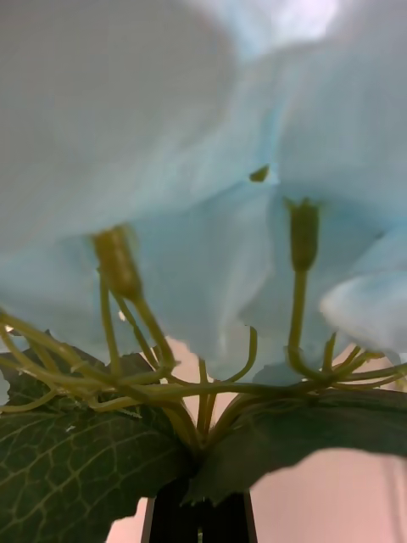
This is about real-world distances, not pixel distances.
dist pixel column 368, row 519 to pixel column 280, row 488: 7.3 cm
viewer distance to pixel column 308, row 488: 22.7 cm
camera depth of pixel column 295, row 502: 22.6 cm
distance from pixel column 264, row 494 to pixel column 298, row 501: 2.5 cm
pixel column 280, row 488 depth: 22.4 cm
